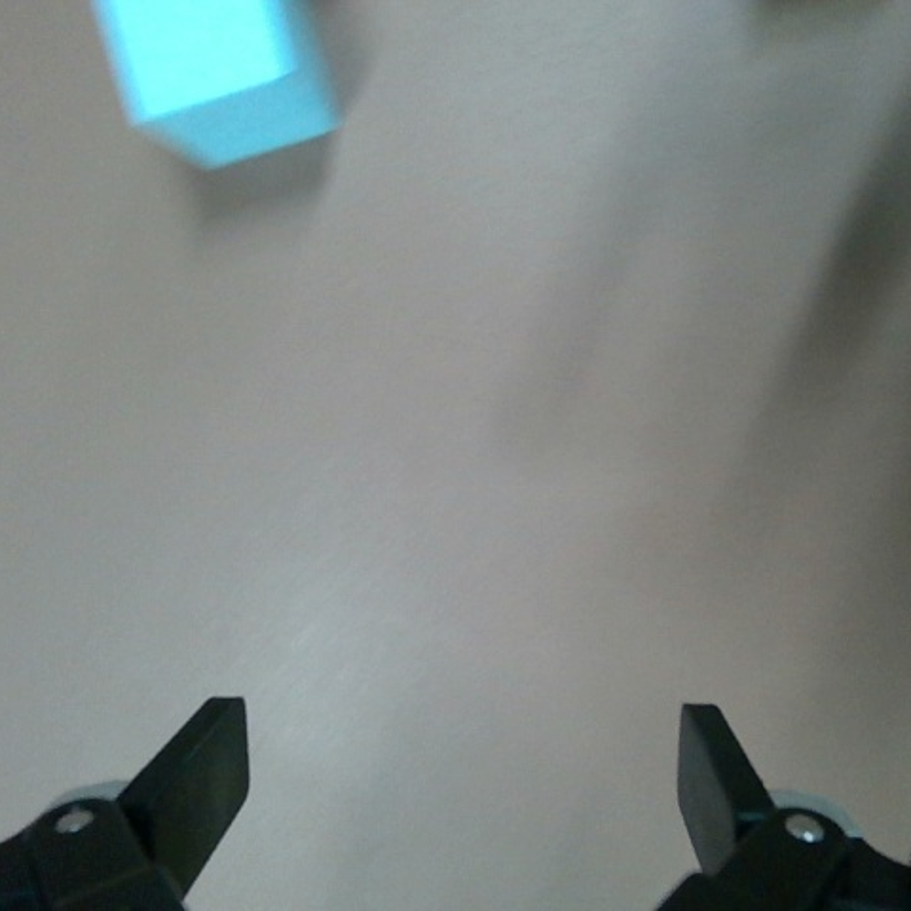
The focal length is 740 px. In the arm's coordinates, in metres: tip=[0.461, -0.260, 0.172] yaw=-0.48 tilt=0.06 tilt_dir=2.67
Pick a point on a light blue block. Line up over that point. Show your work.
Light blue block: at (224, 80)
Spot straight below the gripper: (512, 561)
Offset right in the image ~ -0.098 m
Offset up in the image ~ 0.196 m
Image right, in the arm's axes = (cos(yaw), sin(yaw)) = (cos(-0.48), sin(-0.48)) = (0.887, -0.462)
Image up, in the arm's axes = (-sin(yaw), cos(yaw)) = (0.462, 0.887)
Move = offset right * image right + offset up * image up = -0.098 * (0.887, -0.462) + 0.196 * (0.462, 0.887) = (0.004, 0.219) m
Goal = tip + move = (0.461, -0.260) + (0.004, 0.219) = (0.465, -0.041) m
Length of the move = sqrt(0.004**2 + 0.219**2) = 0.219 m
Lined up before the move (within 0.02 m)? 0.219 >= 0.02, so no
